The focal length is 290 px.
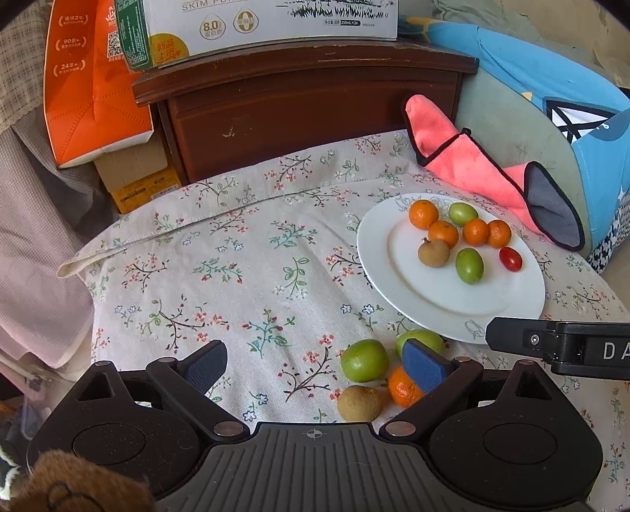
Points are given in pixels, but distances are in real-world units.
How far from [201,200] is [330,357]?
232 millimetres

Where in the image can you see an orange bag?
(87, 87)

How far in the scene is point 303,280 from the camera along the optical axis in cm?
26.1

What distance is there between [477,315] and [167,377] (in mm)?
234

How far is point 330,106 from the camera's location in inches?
13.27

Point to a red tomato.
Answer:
(510, 259)

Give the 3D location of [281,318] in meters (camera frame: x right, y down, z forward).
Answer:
(-0.028, 0.038, 0.239)

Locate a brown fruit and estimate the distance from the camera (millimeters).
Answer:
(360,403), 167 millimeters

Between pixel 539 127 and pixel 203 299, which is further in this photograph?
pixel 539 127

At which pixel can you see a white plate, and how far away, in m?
(453,303), 0.235 m

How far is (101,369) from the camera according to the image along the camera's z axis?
79mm

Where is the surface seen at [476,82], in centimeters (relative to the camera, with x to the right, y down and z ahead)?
(26.7, -31.5, 36.0)

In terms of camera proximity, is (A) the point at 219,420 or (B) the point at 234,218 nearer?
(A) the point at 219,420

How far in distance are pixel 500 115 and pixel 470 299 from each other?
32.9cm

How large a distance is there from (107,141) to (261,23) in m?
0.262

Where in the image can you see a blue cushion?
(571,102)

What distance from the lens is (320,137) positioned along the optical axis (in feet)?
1.202

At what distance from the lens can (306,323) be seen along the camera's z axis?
9.24 inches

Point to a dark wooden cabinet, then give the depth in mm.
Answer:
(307, 106), 327 mm

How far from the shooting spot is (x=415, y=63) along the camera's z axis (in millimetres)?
309

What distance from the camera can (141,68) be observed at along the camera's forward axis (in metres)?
0.251

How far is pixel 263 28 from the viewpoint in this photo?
0.265 meters

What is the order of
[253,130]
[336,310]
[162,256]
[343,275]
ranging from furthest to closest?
[253,130]
[162,256]
[343,275]
[336,310]
